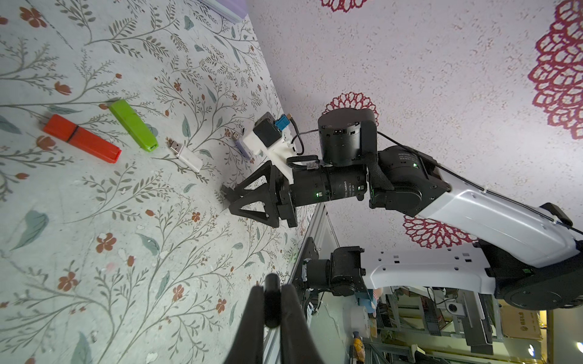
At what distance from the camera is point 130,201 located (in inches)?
8.64

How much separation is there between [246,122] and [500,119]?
0.645 meters

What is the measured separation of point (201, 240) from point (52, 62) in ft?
0.752

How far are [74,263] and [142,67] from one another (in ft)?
0.733

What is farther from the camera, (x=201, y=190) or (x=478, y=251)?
(x=478, y=251)

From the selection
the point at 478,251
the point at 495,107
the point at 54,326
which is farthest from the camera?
the point at 495,107

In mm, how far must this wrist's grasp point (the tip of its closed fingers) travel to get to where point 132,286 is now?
188

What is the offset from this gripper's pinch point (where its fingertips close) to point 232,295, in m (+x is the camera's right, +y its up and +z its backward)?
(-0.069, -0.116, -0.217)

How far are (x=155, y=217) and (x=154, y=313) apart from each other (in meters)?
0.096

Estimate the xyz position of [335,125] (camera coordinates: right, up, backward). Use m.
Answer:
(0.071, 0.064, -0.251)

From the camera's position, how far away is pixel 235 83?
446 millimetres

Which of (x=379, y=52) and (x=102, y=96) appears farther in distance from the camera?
(x=379, y=52)

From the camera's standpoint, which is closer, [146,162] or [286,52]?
[146,162]

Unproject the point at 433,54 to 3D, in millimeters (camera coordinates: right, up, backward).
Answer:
(395, 299, -515)

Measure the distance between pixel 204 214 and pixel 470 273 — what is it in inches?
17.74

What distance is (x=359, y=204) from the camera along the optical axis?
29.60 inches

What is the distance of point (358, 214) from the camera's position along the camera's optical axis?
769 mm

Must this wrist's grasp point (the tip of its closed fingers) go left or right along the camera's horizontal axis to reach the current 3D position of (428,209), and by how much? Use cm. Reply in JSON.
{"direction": "right", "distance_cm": 20.5}

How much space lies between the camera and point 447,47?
500 millimetres

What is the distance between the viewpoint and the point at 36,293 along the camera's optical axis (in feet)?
0.494

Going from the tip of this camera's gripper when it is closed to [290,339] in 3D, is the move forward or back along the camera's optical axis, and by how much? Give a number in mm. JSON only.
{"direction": "back", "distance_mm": 33}

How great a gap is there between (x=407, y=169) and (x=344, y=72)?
43.8cm

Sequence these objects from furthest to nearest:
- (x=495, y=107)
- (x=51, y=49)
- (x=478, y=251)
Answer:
(x=495, y=107) → (x=478, y=251) → (x=51, y=49)

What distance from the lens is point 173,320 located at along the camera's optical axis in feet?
0.761

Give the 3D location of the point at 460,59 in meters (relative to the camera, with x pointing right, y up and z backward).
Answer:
(0.453, 0.279, -0.501)

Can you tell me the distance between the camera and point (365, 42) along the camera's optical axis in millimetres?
554

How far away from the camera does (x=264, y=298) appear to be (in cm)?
8.3
